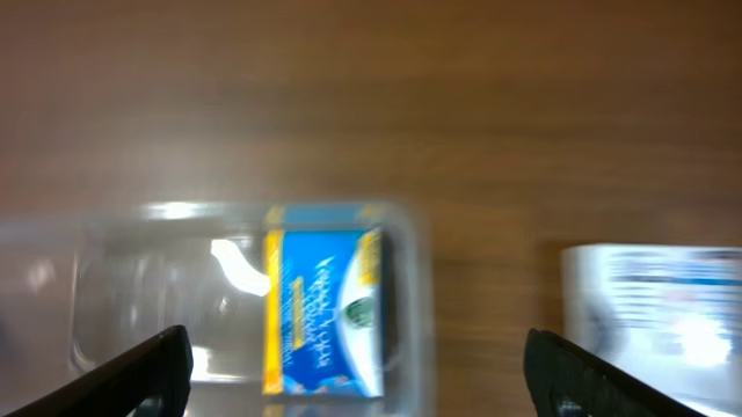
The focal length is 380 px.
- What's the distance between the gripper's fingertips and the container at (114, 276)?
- 0.319 m.
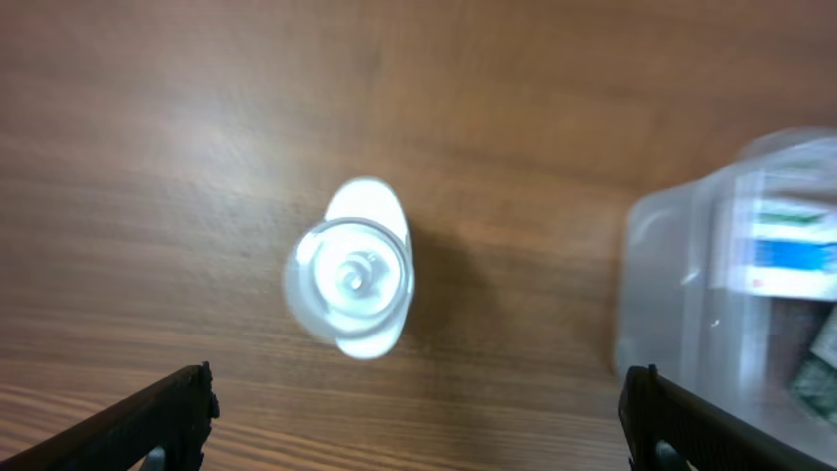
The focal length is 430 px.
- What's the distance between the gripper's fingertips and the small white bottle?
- 0.029 m.
